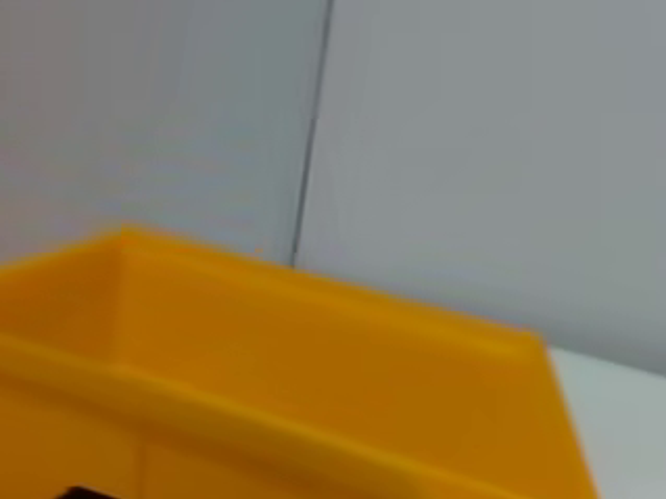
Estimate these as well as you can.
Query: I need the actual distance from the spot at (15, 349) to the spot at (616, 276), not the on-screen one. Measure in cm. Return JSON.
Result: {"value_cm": 53.1}
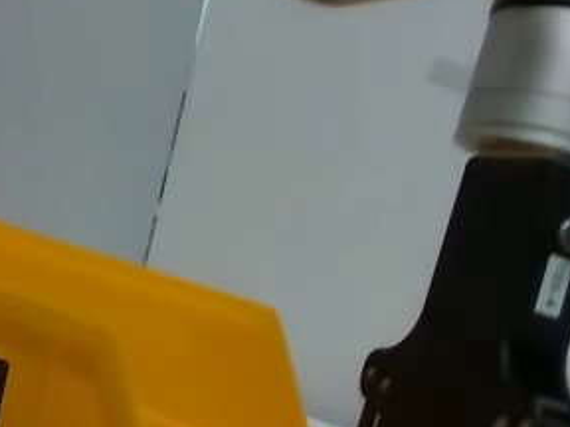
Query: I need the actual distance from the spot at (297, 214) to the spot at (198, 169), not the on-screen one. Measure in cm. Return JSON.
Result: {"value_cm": 8.7}
